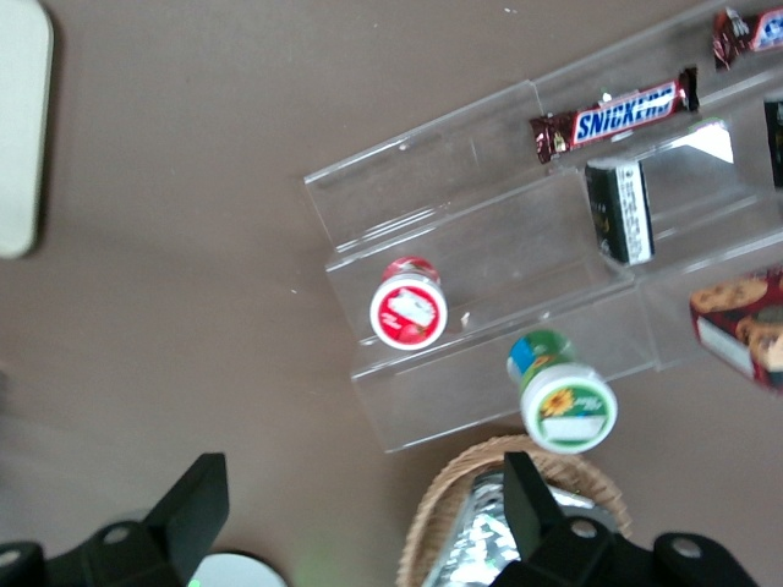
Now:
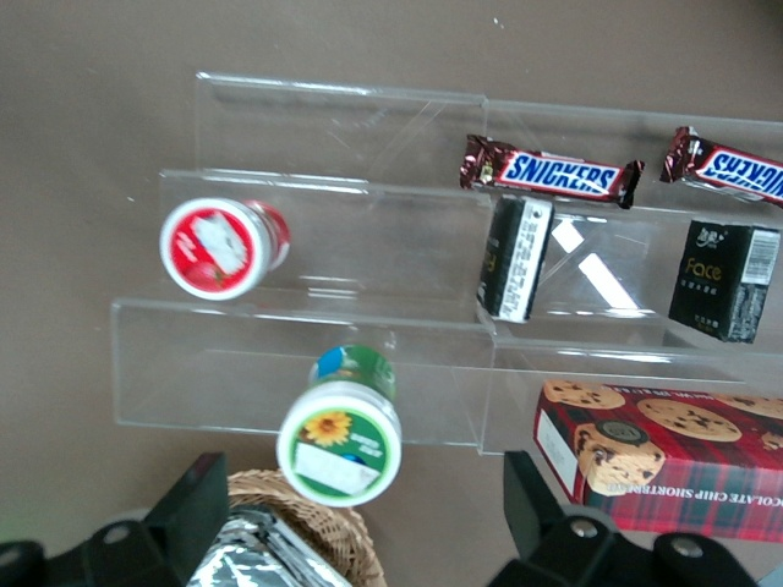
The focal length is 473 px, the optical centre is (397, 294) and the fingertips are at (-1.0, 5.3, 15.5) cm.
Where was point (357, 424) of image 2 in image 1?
[576, 392]
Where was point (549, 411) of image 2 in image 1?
[706, 320]
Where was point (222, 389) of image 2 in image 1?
[448, 402]
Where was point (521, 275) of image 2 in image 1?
[635, 225]
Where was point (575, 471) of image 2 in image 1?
[749, 361]
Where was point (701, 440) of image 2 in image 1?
out of view
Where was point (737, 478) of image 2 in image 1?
out of view
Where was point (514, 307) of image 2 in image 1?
[639, 251]
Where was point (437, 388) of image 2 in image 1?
[604, 335]
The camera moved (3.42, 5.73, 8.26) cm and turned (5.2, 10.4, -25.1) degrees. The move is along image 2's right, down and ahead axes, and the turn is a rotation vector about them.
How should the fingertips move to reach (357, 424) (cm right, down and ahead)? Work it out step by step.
In image 1: (576, 392)
Lens distortion: small
With the camera's turn undone = (576, 392) rotated by (-5.2, -10.4, 25.1) degrees = (424, 480)
Parallax in x = 424 - 357 = 67 px
Pixels from centre = 424 - 397 = 27 px
Depth = (focal length · move right - pixels from centre · move ahead) / parallax = (473 · 3.42 - 27 · 8.26) / 67 = (1617.66 - 223.02) / 67 = 1394.64 / 67 = 20.8 cm
Right of the camera = (x - centre x) · depth / focal length = (357 - 397) · 20.8 / 473 = -1.8 cm
Down from the camera = (y - centre y) · depth / focal length = (424 - 294) · 20.8 / 473 = 5.7 cm
Offset = (right, down, depth) - fingertips = (-1.8, 5.7, 20.8) - (-1.0, 5.3, 15.5) = (-0.8, 0.4, 5.3) cm
Between the fingers? no
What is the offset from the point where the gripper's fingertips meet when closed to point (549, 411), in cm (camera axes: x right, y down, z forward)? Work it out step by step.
In image 1: (706, 320)
Lens distortion: small
With the camera's turn undone = (706, 320) rotated by (-5.2, -10.4, 25.1) degrees = (558, 461)
Parallax in y = 461 - 411 = 50 px
Pixels from centre = 461 - 294 = 167 px
Depth = (focal length · move down - pixels from centre · move ahead) / parallax = (473 · 5.73 - 167 · 8.26) / 50 = (2710.29 - 1379.42) / 50 = 1330.87 / 50 = 26.6 cm
Right of the camera = (x - centre x) · depth / focal length = (549 - 397) · 26.6 / 473 = 8.5 cm
Down from the camera = (y - centre y) · depth / focal length = (411 - 294) · 26.6 / 473 = 6.6 cm
Offset = (right, down, depth) - fingertips = (8.5, 6.6, 26.6) - (-1.0, 5.3, 15.5) = (9.5, 1.3, 11.1) cm
Between the fingers? no
